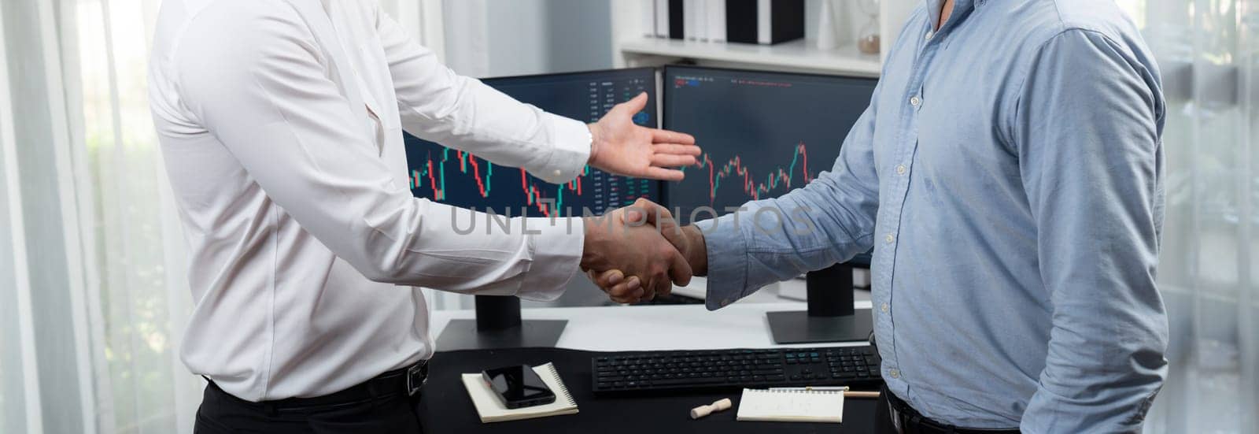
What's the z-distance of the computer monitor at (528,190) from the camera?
2.70 metres.
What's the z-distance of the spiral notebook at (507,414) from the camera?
2.32 metres.
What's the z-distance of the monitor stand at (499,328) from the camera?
2.68 metres.
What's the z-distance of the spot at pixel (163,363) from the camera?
2.82 metres.
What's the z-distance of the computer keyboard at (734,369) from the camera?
2.42 metres.
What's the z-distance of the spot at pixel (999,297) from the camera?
1.89 metres.
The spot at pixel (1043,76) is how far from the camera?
1.77 metres.
